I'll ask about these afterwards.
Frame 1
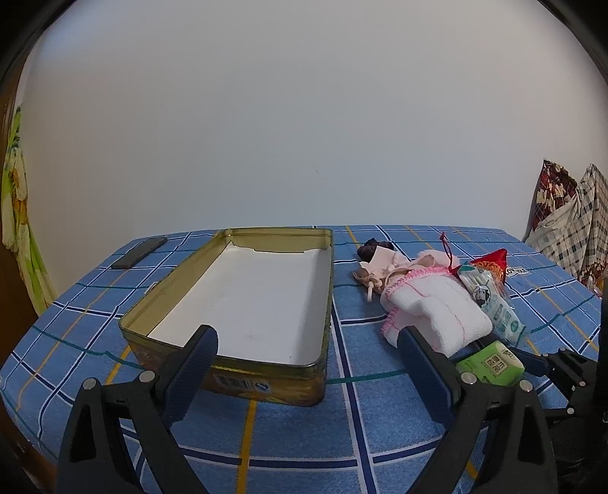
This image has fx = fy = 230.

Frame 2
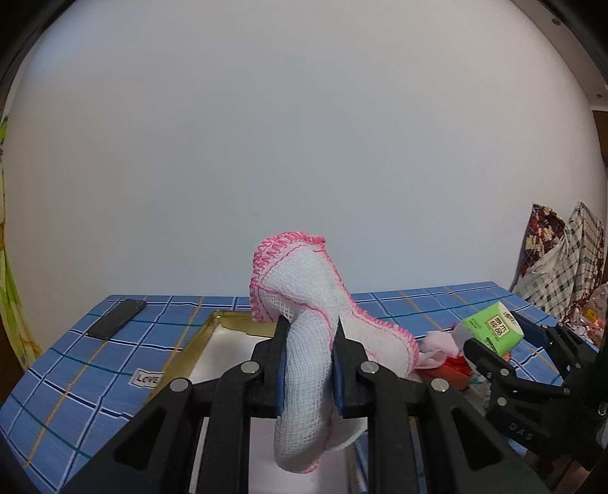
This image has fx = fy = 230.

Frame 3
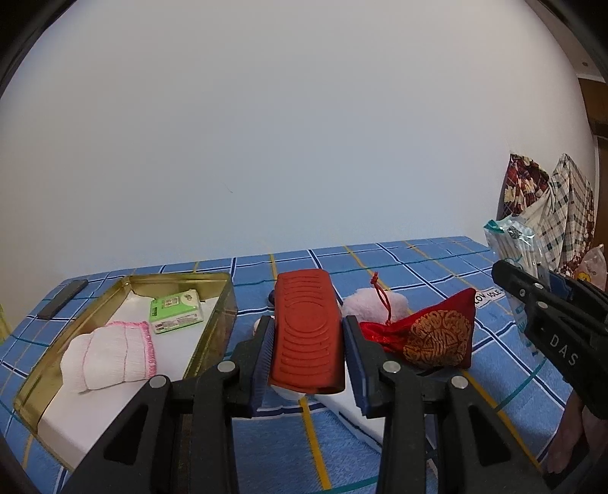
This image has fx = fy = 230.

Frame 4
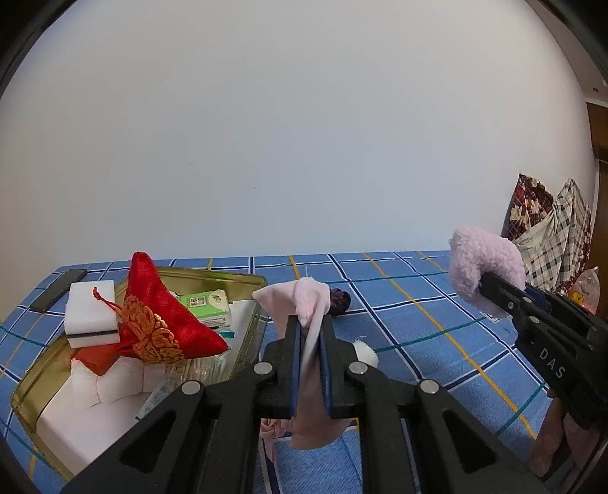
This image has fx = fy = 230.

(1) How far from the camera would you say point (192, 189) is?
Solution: 14.5 in
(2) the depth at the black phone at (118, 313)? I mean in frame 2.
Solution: 14.6 in
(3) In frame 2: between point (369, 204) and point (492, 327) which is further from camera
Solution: Point (369, 204)
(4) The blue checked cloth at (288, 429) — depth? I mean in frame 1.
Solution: 5.4 in
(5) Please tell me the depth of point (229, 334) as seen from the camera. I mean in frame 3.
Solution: 9.8 in
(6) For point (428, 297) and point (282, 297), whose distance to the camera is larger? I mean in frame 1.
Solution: Point (282, 297)
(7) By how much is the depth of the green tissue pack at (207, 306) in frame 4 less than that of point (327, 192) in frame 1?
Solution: 12.2 in
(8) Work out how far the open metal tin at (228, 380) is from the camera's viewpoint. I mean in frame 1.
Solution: 6.0 in
